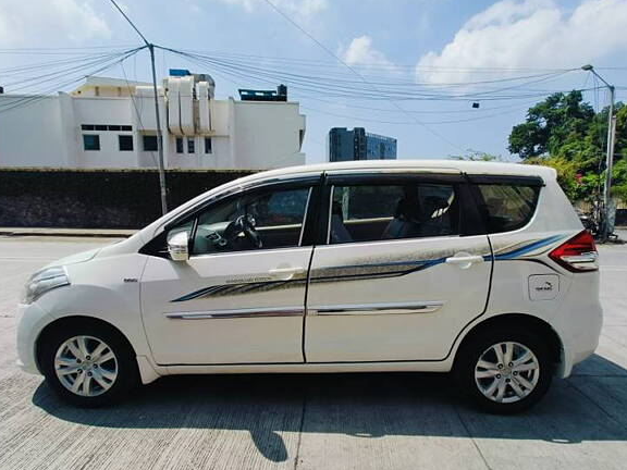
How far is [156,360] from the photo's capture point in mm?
2863

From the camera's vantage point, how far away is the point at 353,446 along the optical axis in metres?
2.52

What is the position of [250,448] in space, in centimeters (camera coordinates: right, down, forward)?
(-41, 141, 250)

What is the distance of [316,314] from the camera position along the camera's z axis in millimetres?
2736

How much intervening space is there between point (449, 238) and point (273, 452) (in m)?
1.91

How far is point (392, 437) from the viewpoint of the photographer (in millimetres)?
2599

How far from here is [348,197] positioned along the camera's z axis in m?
2.99

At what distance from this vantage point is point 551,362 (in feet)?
9.26

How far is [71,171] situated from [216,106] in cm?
1174

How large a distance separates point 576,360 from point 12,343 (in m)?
5.48

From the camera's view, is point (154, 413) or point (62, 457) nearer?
point (62, 457)

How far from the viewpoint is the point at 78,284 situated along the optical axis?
2818 millimetres

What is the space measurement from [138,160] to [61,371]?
2697 cm

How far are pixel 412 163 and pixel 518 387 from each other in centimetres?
189

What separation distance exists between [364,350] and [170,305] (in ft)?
4.83

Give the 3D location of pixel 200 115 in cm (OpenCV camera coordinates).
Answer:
(-789, -837, 2631)

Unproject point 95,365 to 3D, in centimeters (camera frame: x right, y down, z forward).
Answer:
(-167, 99, 290)

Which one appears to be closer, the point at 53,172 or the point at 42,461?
the point at 42,461

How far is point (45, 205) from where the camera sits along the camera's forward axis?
18.2 m

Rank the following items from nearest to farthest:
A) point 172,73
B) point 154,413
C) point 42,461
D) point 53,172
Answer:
1. point 42,461
2. point 154,413
3. point 53,172
4. point 172,73

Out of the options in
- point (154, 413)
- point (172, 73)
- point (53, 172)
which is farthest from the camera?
point (172, 73)

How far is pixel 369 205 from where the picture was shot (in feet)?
10.3

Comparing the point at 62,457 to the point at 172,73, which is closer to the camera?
the point at 62,457
